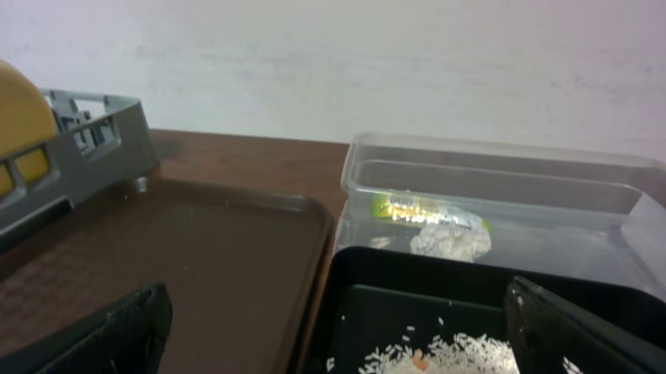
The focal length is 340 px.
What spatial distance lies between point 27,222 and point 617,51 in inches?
31.18

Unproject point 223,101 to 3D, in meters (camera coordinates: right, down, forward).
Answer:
(-0.195, -0.154, 0.617)

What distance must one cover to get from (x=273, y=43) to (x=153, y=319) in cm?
54.5

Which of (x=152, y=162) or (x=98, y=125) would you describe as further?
(x=152, y=162)

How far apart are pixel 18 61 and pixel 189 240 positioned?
1.915 feet

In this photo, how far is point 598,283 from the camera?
0.279 metres

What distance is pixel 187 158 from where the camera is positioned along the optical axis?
55.5 centimetres

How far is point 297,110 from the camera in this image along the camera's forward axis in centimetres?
60.8

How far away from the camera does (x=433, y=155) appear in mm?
377

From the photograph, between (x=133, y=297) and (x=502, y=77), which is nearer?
(x=133, y=297)

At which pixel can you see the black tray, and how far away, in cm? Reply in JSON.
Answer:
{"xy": [417, 275], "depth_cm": 30.9}

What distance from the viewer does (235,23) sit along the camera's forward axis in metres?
0.550

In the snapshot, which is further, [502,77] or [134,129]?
[502,77]

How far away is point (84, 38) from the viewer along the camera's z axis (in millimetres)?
595

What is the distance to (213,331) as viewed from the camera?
27.6cm

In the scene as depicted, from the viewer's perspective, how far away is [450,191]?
0.392 metres

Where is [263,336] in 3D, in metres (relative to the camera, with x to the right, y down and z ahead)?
(-0.054, 0.123, 0.274)

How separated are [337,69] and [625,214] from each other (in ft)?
1.422
